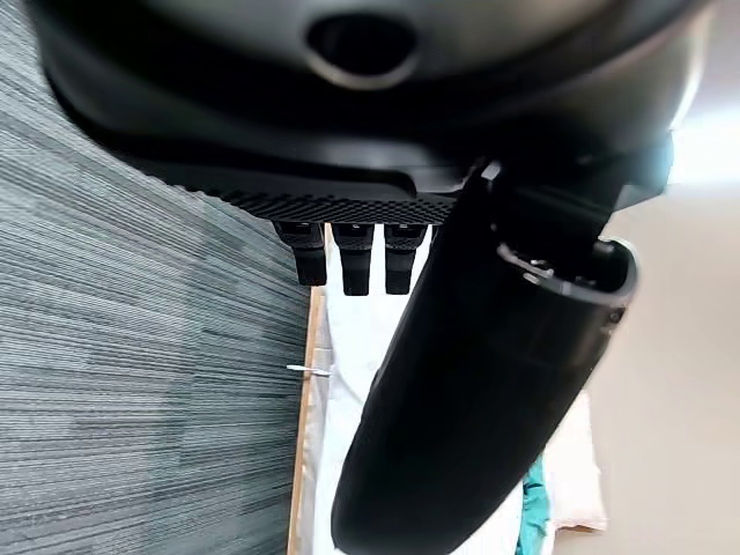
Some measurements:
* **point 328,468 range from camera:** 60.2 centimeters
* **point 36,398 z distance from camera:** 55.4 centimeters
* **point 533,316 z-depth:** 5.3 centimeters
